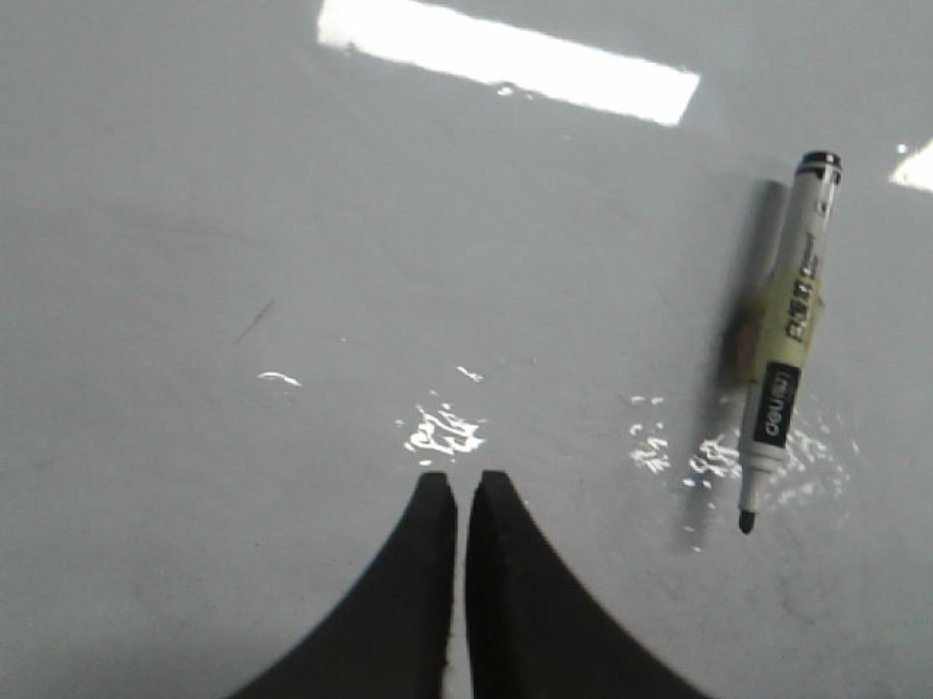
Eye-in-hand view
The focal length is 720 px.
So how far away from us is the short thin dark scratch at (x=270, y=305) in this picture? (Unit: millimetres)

The depth is 223 millimetres.

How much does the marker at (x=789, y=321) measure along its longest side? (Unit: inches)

5.2 inches.

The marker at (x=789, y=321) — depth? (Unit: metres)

About 0.241 metres.

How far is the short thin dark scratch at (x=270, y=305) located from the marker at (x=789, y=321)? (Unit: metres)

Close to 0.169 metres.

